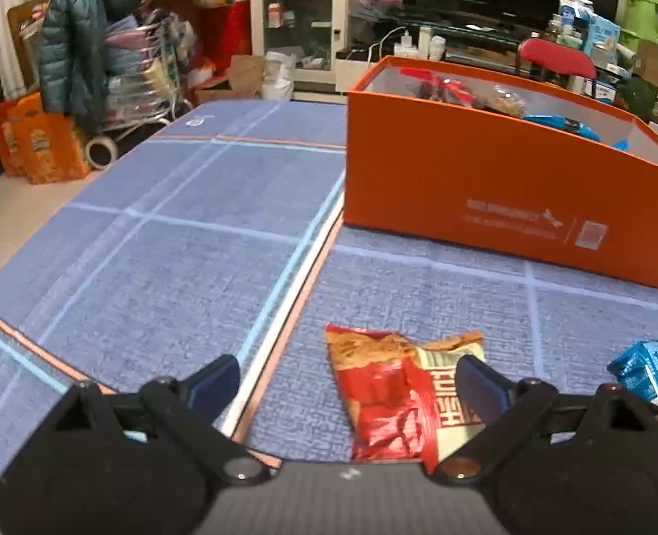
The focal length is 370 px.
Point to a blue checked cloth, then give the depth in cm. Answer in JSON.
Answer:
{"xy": [168, 278], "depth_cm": 24.6}

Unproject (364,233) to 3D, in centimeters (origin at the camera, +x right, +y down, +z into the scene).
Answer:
(2.7, -2.6, 27.9)

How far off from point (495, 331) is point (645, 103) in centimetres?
154.2

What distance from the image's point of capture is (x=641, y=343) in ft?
0.542

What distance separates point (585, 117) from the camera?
299 millimetres

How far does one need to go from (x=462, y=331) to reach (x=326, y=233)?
0.125 metres

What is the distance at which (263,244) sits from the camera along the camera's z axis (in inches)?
10.71

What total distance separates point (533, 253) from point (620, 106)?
1479 mm

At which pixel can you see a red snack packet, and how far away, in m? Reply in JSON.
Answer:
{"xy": [391, 396], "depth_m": 0.148}

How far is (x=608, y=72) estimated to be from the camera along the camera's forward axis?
3.423 ft

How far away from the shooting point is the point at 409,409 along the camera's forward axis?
14.0 cm

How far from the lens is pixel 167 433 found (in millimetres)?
74

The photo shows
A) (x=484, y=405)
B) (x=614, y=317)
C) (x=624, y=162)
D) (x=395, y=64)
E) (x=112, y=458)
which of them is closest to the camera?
(x=112, y=458)

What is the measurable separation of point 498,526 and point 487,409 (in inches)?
2.69

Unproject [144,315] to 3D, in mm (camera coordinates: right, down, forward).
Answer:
(-122, 31, 220)

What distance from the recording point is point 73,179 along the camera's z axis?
1254mm

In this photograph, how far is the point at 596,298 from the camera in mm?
223

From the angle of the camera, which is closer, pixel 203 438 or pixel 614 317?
pixel 203 438

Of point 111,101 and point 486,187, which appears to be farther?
point 111,101
